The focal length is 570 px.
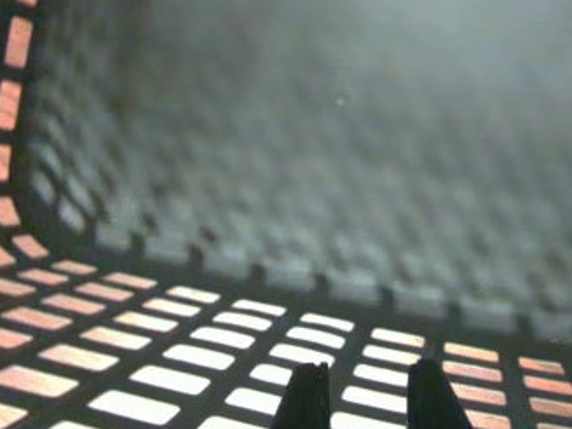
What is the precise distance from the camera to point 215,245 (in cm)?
33.3

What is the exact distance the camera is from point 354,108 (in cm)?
30.9

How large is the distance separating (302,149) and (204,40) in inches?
3.40

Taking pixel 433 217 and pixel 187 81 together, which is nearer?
pixel 433 217

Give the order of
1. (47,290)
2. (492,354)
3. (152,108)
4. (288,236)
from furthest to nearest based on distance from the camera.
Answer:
(152,108) → (288,236) → (47,290) → (492,354)

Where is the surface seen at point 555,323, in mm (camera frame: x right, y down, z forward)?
(140, 57, 278)

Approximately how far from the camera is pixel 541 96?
0.279 metres

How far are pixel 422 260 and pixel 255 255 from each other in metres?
0.094

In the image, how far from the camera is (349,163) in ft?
1.017

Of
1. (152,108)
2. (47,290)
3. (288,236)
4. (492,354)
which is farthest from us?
(152,108)

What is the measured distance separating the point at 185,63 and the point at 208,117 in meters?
0.035

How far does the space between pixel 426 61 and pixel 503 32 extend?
43mm

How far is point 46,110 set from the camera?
358 mm

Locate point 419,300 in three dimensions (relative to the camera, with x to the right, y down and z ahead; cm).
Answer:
(7.2, 4.6, 29.8)

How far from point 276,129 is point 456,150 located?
0.331ft

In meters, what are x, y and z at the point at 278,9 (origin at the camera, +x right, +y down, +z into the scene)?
(-0.003, -0.117, 0.324)

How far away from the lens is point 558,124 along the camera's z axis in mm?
276

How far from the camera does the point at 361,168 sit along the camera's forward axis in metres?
0.308

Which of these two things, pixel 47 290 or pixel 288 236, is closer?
pixel 47 290

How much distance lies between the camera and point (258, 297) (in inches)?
12.58

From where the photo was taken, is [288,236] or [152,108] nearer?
[288,236]

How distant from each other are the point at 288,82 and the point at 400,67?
2.50 inches

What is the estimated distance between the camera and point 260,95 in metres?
0.326
